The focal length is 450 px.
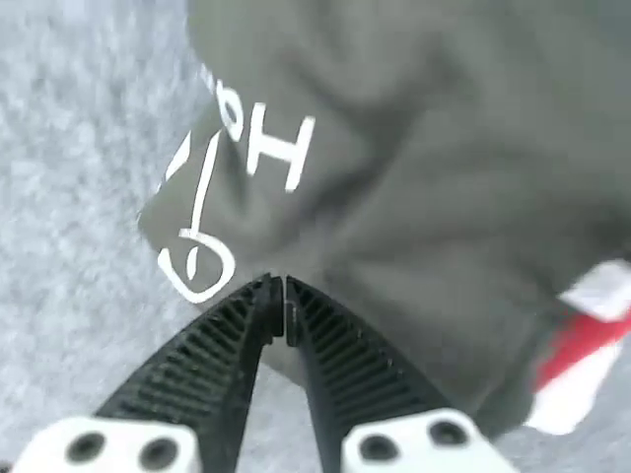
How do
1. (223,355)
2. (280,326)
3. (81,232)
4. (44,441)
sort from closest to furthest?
1. (44,441)
2. (223,355)
3. (280,326)
4. (81,232)

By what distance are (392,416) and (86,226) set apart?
175 mm

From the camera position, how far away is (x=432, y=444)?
7.4 centimetres

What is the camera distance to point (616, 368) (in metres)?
0.25

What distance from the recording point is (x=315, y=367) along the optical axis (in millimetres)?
99

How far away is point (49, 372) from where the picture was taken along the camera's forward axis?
9.41 inches

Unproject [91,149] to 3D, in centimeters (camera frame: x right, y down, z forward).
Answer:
(-9.4, -3.5, 19.4)

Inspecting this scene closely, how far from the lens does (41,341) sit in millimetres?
232

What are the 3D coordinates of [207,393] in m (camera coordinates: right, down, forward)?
(-0.020, 0.032, 0.088)

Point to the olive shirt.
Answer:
(424, 177)

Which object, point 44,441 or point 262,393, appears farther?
point 262,393

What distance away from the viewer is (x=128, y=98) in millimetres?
186

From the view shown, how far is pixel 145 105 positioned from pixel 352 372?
145 mm

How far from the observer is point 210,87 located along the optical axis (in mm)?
184

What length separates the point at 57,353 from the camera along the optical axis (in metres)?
0.23

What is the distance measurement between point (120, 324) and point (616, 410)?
0.931ft

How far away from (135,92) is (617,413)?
1.022 feet

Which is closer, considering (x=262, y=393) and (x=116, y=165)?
(x=116, y=165)
